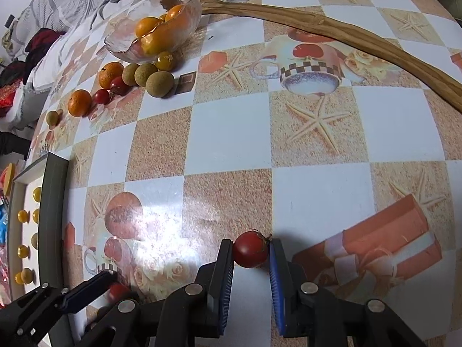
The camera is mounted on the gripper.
Work out how far the long wooden stick at pixel (352, 35) is from the red tomato at pixel (250, 248). (in inches) Just the number.
7.4
Jaw opening for the red tomato at pixel (250, 248) in inches? Just the number.
0.7
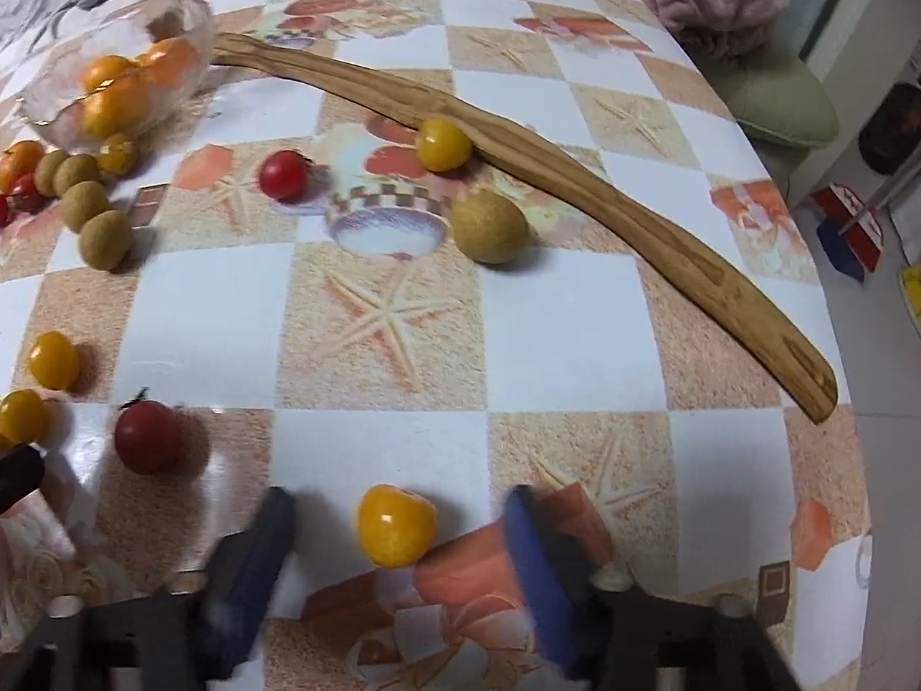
Work out how far the yellow fruit at pixel (393, 518) is from the red cherry tomato at pixel (282, 175). (in inches) Just the number.
5.1
Jaw opening for the yellow fruit at pixel (393, 518) in inches? Just the number.
0.8
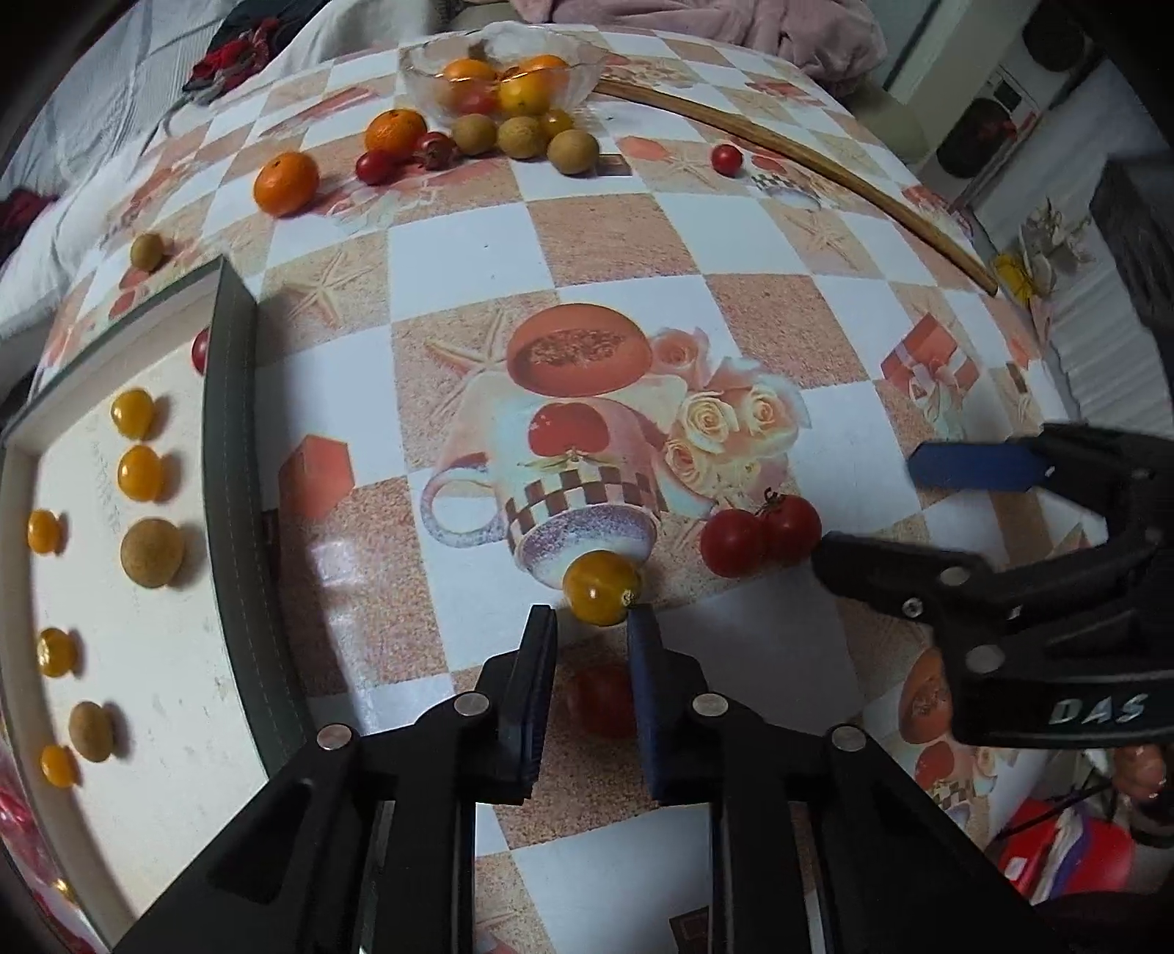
Work out how far the red cherry tomato at pixel (735, 534) is from the yellow cherry tomato at pixel (601, 584). (in inches) Just the number.
1.7
Jaw opening for the yellow cherry tomato at pixel (601, 584) in inches? Just the number.
0.8
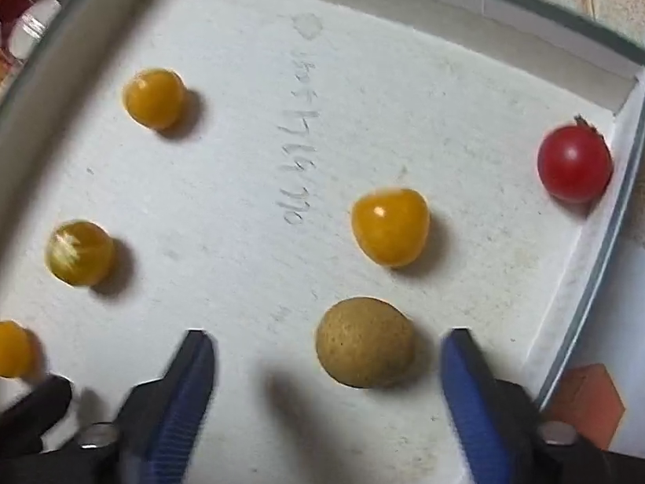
Work out how far the tray at pixel (344, 71) is from the yellow fruit at pixel (156, 92). (in inches) Just the number.
2.6
